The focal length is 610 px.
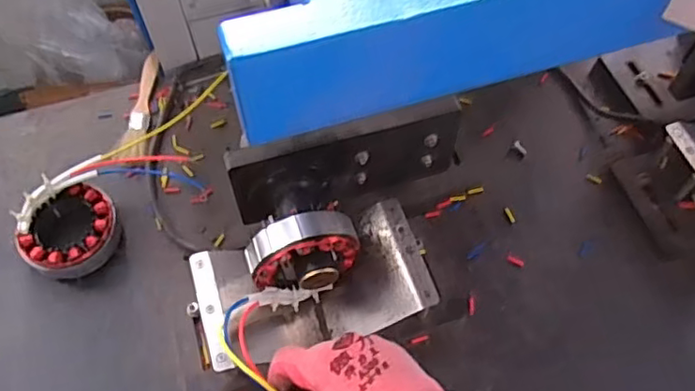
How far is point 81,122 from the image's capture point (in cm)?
63.1

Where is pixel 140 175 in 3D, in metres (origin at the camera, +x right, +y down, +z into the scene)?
(-0.205, -0.020, 0.595)

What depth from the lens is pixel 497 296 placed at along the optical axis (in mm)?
542

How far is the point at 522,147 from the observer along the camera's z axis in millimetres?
619

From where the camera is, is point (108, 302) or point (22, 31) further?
point (22, 31)

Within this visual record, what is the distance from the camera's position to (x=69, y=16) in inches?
47.99

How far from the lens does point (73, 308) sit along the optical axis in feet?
1.746

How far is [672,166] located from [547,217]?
0.407ft

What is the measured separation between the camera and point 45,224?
0.562 m

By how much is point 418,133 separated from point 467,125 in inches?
5.49

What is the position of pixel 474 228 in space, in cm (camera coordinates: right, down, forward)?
(11.8, 3.1, 57.1)

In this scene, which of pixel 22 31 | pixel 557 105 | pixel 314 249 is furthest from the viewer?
pixel 22 31

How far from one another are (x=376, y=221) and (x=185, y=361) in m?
0.198

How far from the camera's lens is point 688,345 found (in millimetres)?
516

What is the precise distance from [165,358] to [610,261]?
402mm

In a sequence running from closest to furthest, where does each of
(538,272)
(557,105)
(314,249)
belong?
(314,249) < (538,272) < (557,105)

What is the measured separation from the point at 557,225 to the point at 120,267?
0.413m

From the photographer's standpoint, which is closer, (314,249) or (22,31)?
(314,249)

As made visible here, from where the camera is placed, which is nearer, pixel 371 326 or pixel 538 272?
pixel 371 326

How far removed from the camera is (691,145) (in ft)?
1.779

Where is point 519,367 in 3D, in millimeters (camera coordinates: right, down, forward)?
(144, 144, 511)

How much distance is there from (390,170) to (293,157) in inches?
3.77

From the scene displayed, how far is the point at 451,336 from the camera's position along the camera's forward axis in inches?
20.80
